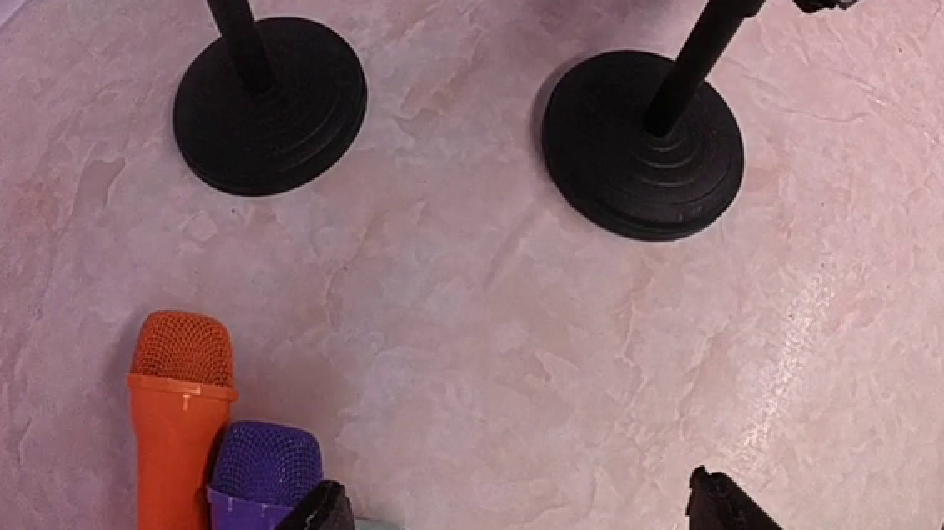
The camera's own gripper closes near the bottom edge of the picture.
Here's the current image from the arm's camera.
my fingertips and the black round-foot stand at <644, 185>, less than 29 cm apart? Return a boolean.
Answer:
true
would 20 cm of forward travel leave the gripper short of the microphone at <182, 389>
Return a boolean.
Answer:
false
With respect to the gripper, is the microphone at <182, 389> located on the left or on the right?
Answer:
left
